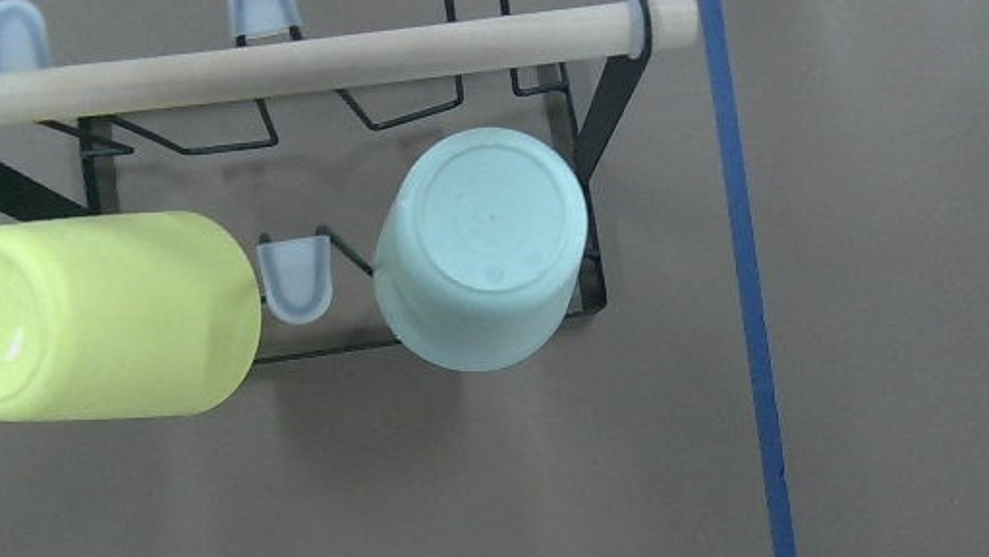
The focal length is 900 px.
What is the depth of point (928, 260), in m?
0.412
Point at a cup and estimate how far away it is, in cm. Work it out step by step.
Position in the image: (481, 240)
Endpoints: (389, 215), (574, 283)
Size in pixels = sqrt((574 - 389)^2 + (283 - 215)^2) = 197 px
Physical size ≈ 5.9 cm
Depth = focal length * physical size / size in pixels = 900 * 5.9 / 197 = 27.0 cm
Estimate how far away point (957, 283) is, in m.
0.411
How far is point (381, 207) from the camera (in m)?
0.418
